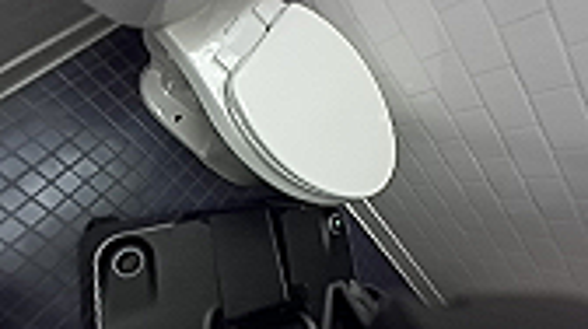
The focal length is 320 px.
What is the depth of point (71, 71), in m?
0.827
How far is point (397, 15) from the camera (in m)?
0.656
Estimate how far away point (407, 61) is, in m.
0.719
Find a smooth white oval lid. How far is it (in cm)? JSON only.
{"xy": [309, 110], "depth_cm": 64.8}
